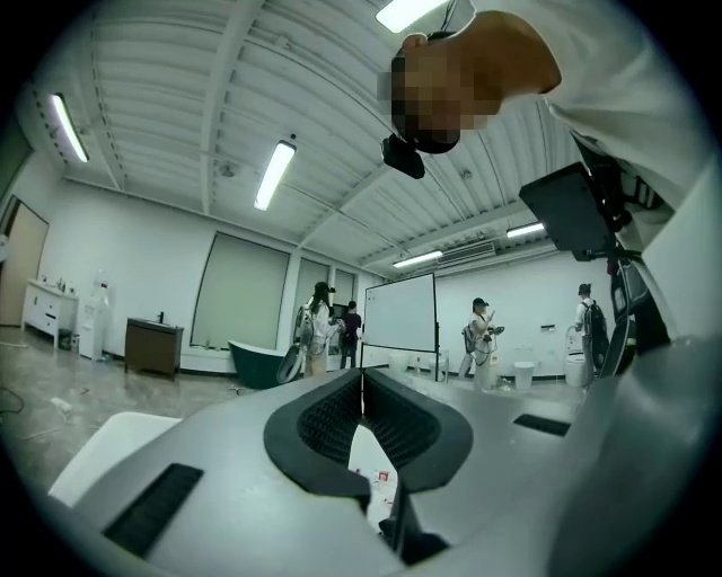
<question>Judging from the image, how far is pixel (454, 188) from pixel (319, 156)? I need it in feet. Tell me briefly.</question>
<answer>Around 9.4 feet.</answer>
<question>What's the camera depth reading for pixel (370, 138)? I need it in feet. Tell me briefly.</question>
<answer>Somewhere near 7.8 feet.</answer>
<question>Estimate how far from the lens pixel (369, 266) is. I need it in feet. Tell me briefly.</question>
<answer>Around 21.0 feet.</answer>
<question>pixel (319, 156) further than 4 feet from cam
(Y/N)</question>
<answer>Y.</answer>
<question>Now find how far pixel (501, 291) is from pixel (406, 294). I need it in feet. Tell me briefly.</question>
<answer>Just about 11.4 feet.</answer>
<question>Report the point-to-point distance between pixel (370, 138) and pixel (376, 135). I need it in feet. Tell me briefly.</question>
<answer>I'd say 0.4 feet.</answer>
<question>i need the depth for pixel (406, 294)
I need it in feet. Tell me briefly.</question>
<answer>Pixel (406, 294) sits about 11.0 feet away.</answer>
